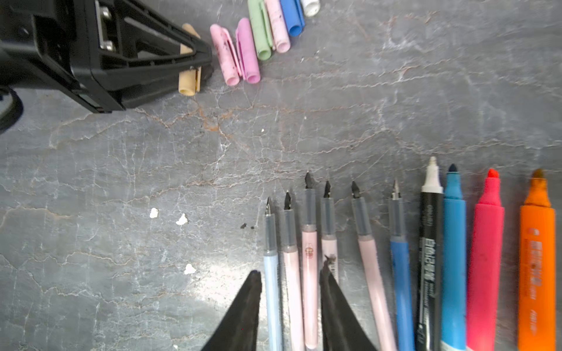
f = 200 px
Please report the left/right offset of the light-blue pen at pixel [272, 288] from the gripper.
Answer:
Left: 1.2 cm
Please say if the pens at pixel [453, 258] is on the left or right of the tool.
Answer:
Right
Determine if the end effector, advanced 2 cm along its pointing direction, would still be short of the pens at pixel [453, 258]. Write 1 for yes and 0 for no.
Answer:
1
